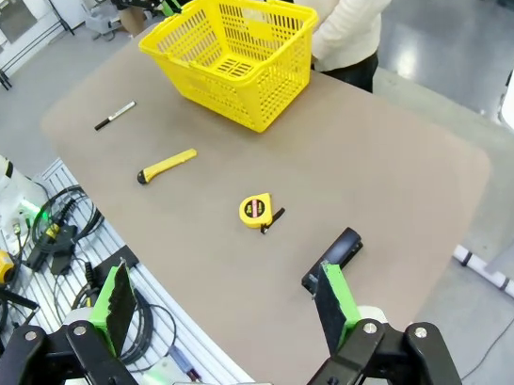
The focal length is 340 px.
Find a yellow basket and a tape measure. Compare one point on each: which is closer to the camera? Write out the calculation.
Yellow basket: at (234, 53), depth ≈ 90.6 cm
Tape measure: at (255, 213), depth ≈ 60.8 cm
Compare the depths: 60.8 < 90.6
Closer to the camera: tape measure
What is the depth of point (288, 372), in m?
0.450
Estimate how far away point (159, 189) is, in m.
0.732
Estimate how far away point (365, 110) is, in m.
0.685
